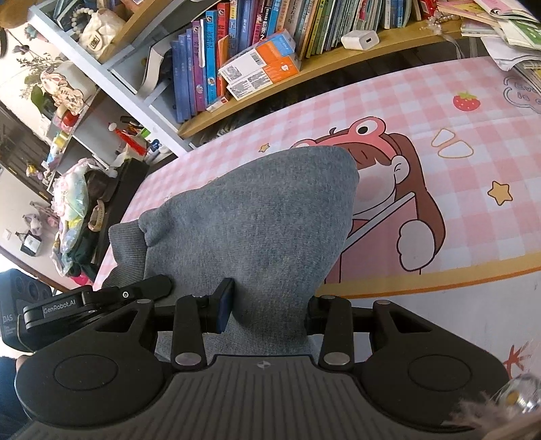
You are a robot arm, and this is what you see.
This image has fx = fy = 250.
[INFO] larger camera distance the orange-and-white boxes at pixel (260, 64) or the surface at (420, 43): orange-and-white boxes at pixel (260, 64)
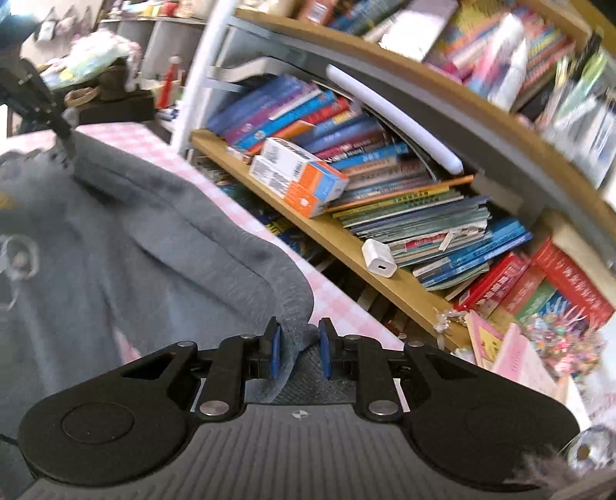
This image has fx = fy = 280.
[INFO] larger camera distance the white charger at pixel (379, 263) or the surface at (103, 124): surface at (103, 124)
